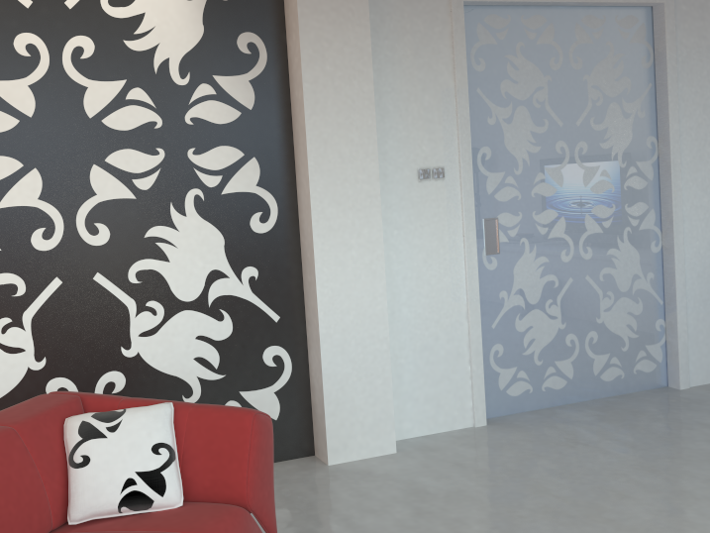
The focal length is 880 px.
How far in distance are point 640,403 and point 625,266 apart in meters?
0.86

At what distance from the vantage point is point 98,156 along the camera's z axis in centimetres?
430

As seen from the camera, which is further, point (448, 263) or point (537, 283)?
point (537, 283)

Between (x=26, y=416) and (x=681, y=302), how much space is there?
4230 millimetres

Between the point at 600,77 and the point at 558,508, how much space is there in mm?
2835

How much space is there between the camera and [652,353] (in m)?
5.85

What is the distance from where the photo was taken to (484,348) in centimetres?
535

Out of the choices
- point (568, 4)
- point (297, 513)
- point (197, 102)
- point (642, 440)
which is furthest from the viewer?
point (568, 4)

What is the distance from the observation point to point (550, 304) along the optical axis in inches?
217

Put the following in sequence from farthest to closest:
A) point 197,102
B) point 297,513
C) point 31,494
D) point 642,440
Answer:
1. point 642,440
2. point 197,102
3. point 297,513
4. point 31,494

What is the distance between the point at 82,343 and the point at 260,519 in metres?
1.59

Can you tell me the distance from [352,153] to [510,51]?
135cm

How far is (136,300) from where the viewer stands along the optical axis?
174 inches

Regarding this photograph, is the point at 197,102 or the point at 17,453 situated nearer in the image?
the point at 17,453

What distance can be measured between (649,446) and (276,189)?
238 cm

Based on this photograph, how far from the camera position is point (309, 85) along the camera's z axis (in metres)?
4.50

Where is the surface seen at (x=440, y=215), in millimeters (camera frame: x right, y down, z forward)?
(488, -294, 5070)

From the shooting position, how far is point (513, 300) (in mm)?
5407

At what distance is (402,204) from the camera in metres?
4.97

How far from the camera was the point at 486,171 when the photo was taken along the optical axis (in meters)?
5.27

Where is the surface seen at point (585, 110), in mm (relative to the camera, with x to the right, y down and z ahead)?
(1436, -974, 5523)

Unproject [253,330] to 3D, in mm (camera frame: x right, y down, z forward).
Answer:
(-545, 340, 4675)

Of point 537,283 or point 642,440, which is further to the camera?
point 537,283
